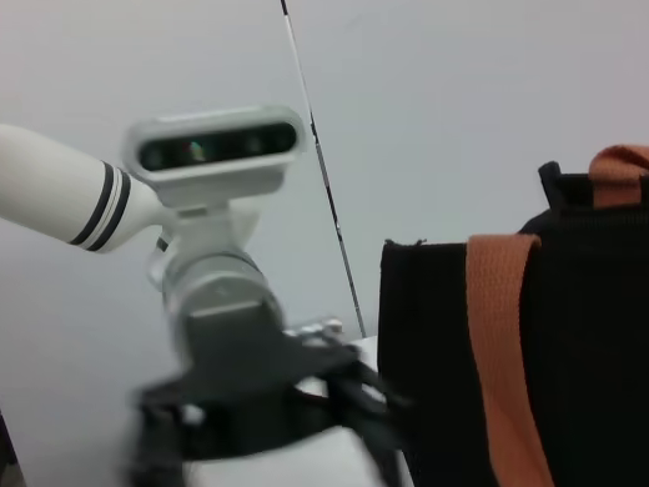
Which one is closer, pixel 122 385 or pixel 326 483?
pixel 326 483

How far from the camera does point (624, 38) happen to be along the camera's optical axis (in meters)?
0.79

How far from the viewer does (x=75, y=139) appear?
0.76 meters

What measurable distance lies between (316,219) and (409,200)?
102mm

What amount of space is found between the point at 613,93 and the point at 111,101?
20.33 inches

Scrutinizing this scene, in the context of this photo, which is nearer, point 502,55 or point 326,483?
point 326,483

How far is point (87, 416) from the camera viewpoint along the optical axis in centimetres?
81.5

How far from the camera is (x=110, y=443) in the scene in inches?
32.37

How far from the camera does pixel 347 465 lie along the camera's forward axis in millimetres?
549

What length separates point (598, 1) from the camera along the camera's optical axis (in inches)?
30.66

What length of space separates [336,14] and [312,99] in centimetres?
8.7

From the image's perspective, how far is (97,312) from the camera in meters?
0.80

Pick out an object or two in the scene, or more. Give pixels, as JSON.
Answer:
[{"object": "bag", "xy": [577, 370]}]

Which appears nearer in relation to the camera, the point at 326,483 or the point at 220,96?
the point at 326,483

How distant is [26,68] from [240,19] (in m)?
0.21

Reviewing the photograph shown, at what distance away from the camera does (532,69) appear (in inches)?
30.97

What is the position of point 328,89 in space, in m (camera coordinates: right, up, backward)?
(0.004, 0.158, -0.773)

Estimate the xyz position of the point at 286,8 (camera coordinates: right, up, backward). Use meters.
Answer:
(-0.038, 0.235, -0.754)
